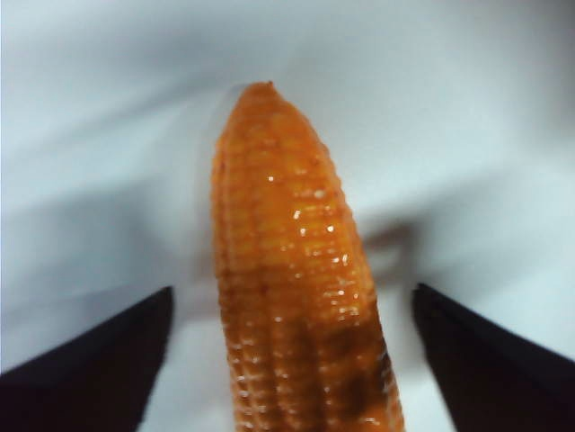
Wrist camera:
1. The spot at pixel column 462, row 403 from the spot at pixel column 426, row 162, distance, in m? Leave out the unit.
0.080
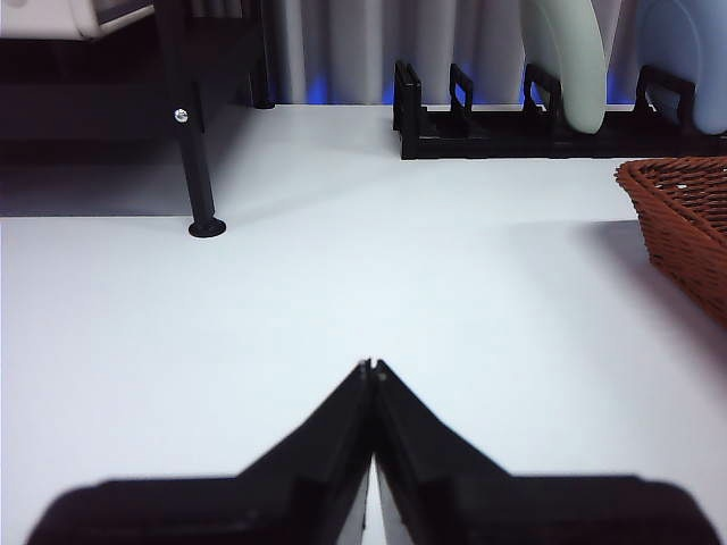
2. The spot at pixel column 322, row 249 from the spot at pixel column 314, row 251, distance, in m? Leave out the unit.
0.007
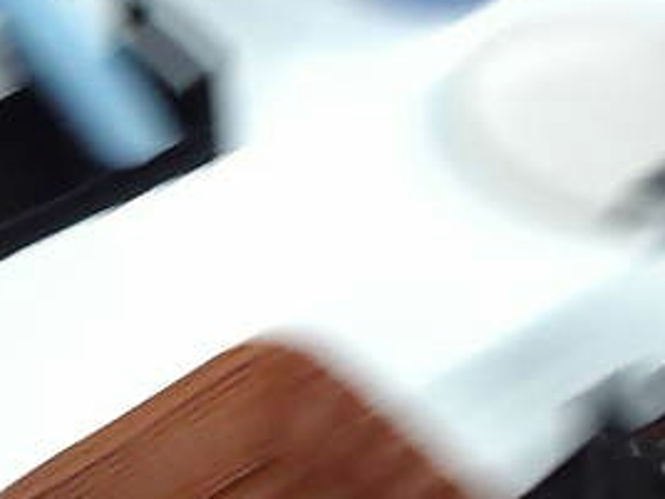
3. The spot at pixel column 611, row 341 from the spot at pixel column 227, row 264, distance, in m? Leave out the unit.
0.217
